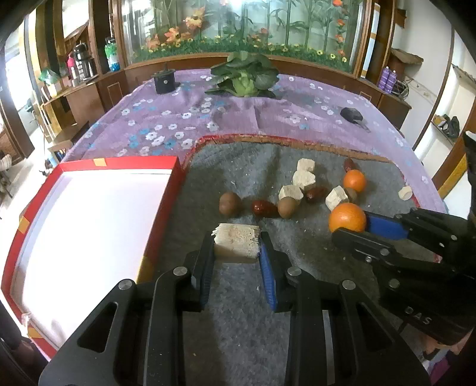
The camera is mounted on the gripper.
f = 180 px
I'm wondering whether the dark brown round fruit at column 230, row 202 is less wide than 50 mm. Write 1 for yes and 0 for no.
1

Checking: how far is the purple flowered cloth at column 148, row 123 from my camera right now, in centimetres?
32 cm

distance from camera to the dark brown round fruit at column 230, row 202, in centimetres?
18 cm

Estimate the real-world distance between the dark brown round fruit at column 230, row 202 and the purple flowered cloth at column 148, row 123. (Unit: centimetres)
27 cm

